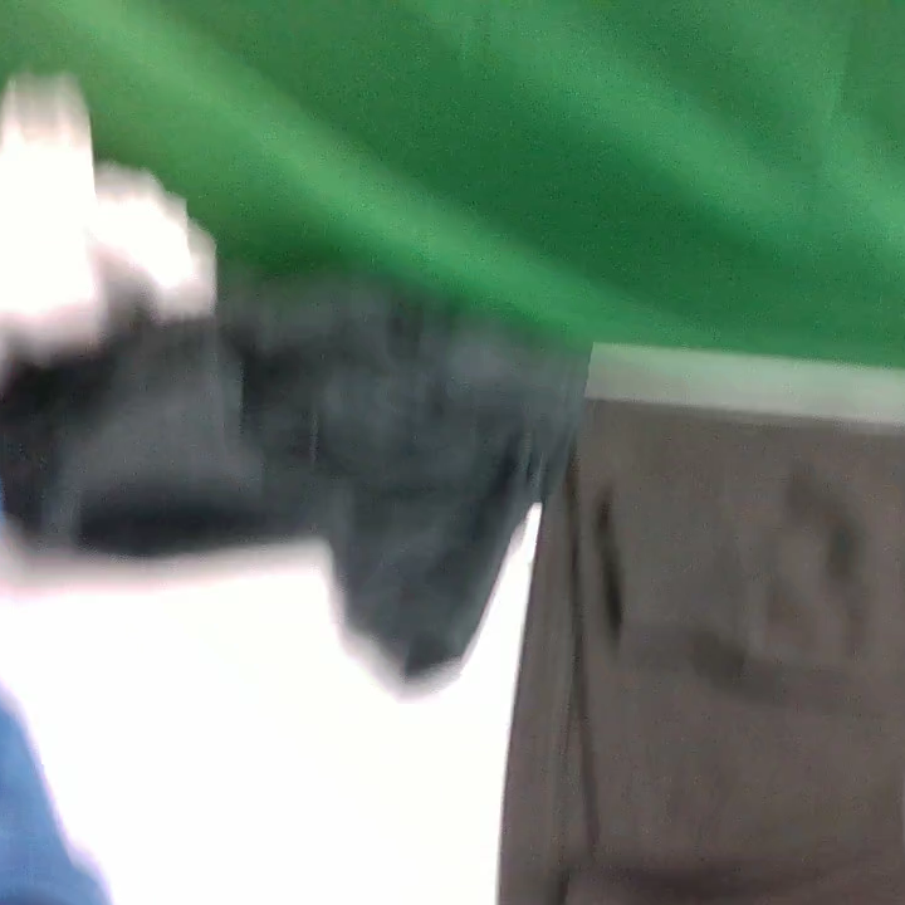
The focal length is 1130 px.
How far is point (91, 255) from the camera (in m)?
0.430
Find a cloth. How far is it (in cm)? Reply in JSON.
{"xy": [355, 419], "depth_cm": 46.2}
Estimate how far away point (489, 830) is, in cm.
40.0
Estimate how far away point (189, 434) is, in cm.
41.4
